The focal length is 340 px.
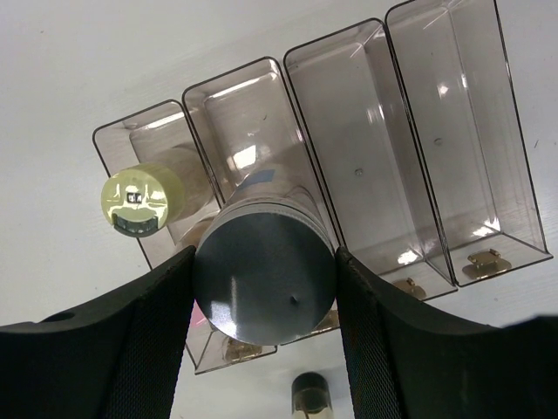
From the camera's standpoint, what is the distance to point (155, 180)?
22.3 cm

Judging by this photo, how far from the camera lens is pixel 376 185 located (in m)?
0.332

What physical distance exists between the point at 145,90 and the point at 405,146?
25.0cm

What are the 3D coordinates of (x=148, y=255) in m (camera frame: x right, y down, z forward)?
(-0.134, 0.044, 0.352)

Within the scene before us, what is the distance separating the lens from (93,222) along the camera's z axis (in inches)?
13.58

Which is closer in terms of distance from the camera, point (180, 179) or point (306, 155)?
point (180, 179)

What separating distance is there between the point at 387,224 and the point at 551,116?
0.590ft

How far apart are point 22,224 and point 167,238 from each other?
0.495 feet

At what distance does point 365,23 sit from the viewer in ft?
0.817

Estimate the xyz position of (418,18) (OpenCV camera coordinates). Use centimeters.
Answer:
(12.3, -17.1, 29.9)

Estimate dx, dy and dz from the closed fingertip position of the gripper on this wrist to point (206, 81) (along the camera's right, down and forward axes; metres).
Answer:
(-0.048, -0.115, 0.106)

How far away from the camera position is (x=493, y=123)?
31.8 centimetres

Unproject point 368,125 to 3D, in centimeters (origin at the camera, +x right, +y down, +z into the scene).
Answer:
(8.4, -8.2, 32.0)

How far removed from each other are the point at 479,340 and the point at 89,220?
1.219ft

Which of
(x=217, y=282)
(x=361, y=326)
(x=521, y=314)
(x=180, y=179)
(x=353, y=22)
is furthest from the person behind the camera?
(x=521, y=314)

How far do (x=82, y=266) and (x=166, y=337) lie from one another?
0.301 meters

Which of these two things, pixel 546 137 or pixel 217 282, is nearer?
pixel 217 282

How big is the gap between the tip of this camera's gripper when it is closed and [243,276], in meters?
0.022

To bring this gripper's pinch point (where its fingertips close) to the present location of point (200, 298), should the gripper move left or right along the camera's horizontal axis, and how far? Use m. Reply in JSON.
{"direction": "left", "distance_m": 0.025}

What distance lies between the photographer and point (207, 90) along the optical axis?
310 mm

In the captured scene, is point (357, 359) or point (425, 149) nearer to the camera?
point (357, 359)

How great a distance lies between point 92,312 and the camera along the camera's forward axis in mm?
78

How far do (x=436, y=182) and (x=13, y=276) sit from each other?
44.6 centimetres

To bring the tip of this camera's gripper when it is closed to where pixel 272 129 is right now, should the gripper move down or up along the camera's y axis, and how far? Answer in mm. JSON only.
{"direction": "up", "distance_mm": 95}

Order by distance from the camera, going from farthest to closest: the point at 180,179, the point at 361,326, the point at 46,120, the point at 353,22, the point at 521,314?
the point at 521,314, the point at 46,120, the point at 353,22, the point at 180,179, the point at 361,326

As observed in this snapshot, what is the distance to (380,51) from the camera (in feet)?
1.004

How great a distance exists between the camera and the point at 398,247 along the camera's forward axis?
1.135ft
